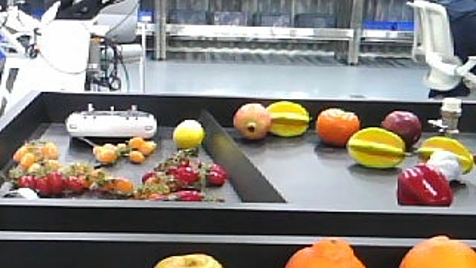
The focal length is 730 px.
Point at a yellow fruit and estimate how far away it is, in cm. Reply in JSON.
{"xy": [374, 147], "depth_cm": 133.7}
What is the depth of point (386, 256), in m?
0.811
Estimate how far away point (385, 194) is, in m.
1.202
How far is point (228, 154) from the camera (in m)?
1.331
